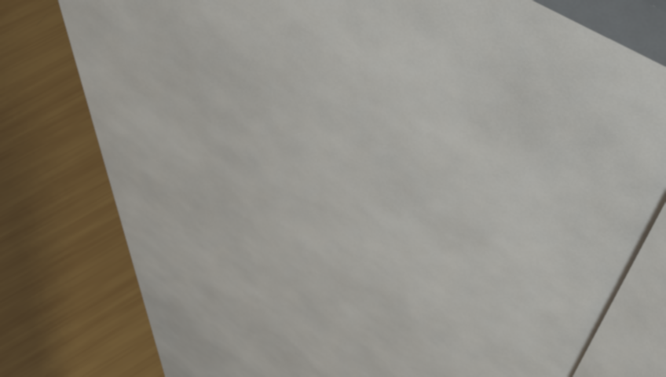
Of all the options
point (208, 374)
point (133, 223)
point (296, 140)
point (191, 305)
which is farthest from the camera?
point (208, 374)

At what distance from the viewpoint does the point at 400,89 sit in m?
0.424

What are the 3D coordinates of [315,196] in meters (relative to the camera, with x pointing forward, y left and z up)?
(0.530, 0.008, -0.004)

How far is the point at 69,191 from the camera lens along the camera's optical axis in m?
1.093

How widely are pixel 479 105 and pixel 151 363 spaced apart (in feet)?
2.183

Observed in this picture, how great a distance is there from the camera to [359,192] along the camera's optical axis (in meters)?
0.502

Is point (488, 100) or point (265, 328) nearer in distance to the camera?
point (488, 100)

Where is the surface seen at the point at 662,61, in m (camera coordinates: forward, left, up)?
(0.337, -0.093, 0.036)

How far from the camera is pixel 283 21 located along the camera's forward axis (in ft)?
1.423

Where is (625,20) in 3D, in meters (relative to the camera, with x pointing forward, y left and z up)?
(0.344, -0.084, 0.048)

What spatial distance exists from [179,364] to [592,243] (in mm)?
503

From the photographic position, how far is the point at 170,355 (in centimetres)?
86.9

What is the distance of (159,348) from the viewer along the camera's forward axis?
87.3 centimetres

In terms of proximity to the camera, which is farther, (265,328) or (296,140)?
(265,328)

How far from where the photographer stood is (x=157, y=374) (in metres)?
1.007

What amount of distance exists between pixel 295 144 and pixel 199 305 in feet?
0.875

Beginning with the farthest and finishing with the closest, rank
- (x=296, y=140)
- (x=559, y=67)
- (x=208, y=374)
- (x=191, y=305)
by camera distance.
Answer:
(x=208, y=374)
(x=191, y=305)
(x=296, y=140)
(x=559, y=67)

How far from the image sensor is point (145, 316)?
3.389 feet

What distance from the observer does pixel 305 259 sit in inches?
23.23

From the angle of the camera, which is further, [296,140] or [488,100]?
[296,140]

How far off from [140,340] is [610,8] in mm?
741

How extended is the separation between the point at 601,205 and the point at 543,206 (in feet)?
0.089

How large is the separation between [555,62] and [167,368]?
600mm
